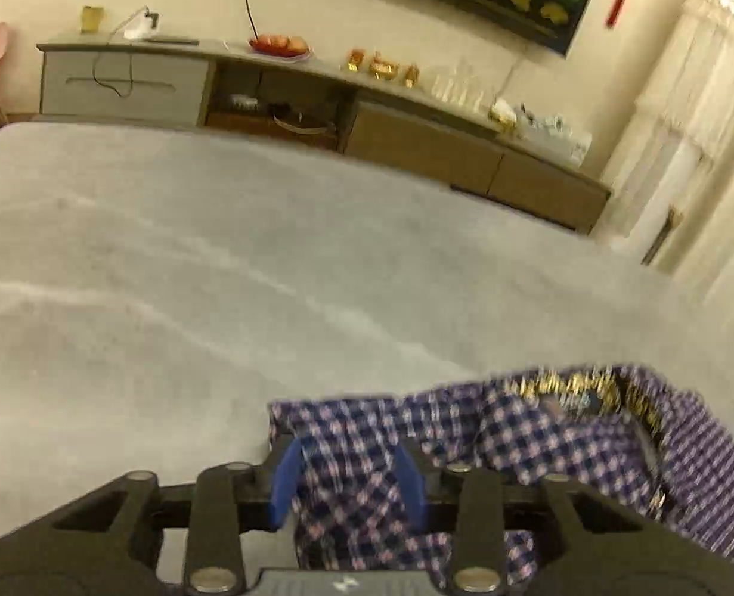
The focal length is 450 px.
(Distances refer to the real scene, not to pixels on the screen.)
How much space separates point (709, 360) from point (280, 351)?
635mm

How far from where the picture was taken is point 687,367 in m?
0.460

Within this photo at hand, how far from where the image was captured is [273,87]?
1431mm

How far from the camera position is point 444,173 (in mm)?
1517

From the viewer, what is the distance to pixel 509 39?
4.954ft

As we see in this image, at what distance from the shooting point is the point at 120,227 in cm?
30.9

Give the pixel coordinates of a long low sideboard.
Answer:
(285,89)

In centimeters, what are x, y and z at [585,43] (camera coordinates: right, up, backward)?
(94.4, 112.0, -151.7)

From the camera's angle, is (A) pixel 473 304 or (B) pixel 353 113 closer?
(A) pixel 473 304

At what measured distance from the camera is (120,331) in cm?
23.2

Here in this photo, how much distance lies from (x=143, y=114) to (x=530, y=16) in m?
1.429

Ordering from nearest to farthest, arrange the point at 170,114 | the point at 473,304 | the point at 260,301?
the point at 260,301
the point at 473,304
the point at 170,114

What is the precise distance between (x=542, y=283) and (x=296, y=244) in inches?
10.85

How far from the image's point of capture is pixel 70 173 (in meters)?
0.350

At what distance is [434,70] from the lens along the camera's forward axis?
1580 millimetres

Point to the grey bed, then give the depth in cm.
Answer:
(166, 299), 26.6 cm

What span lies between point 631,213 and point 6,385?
2028 millimetres

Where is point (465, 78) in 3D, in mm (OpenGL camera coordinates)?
(381, 845, -1522)

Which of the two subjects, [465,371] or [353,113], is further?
[353,113]
